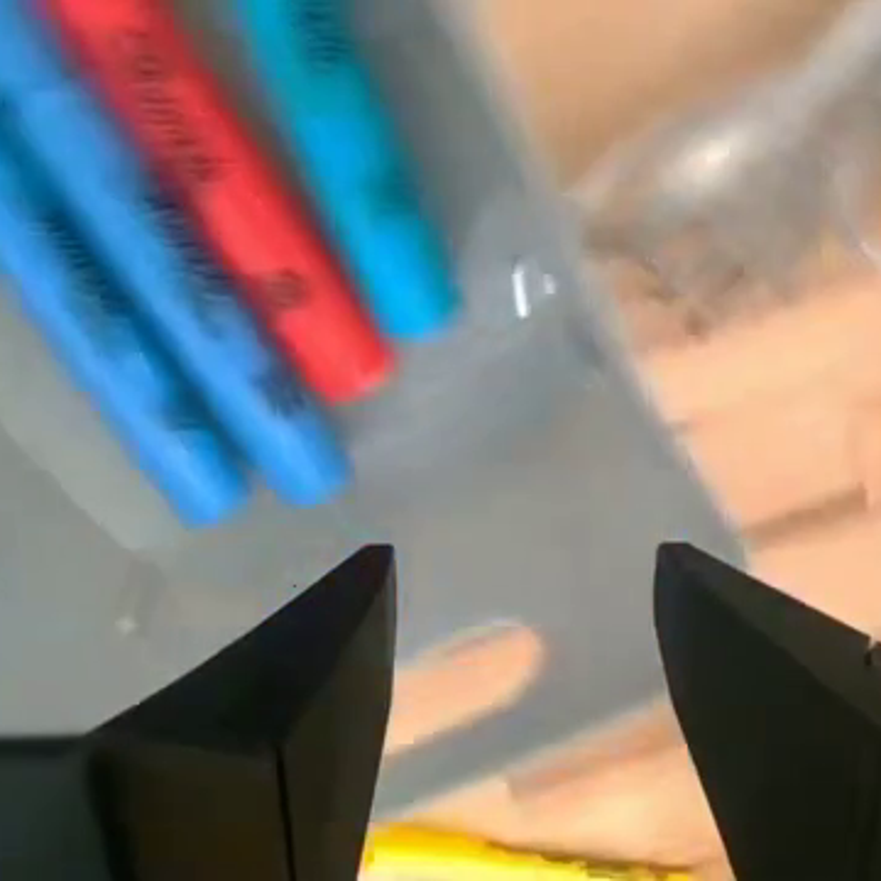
### On the horizontal interval spanning the centers of the yellow marker located at (412, 843) and the red marker located at (162, 94), which end, left or right, is the red marker located at (162, 94) at?
Left

### A stop to keep the blue Sharpie marker located at (177, 285) from being shoved away by the gripper should go on which side of the blue Sharpie marker located at (177, 285), right or left, in the camera's view?
Left

### If someone at the camera is told to take the rightmost of the two, which do they pick, the blue Sharpie marker located at (177, 285) or the yellow marker located at (412, 843)?
The yellow marker

### Would a rule saying the gripper must be to the left of the red marker located at (162, 94), in the camera's view, be satisfied?
No

### Reading the picture as a north-up map, is the red marker located at (162, 94) further north than the yellow marker located at (412, 843)?
Yes

### For a loop over y counting down from height-1 in top-left-origin pixel coordinates, which is reached first, the red marker located at (162, 94) or the yellow marker located at (412, 843)?
The yellow marker

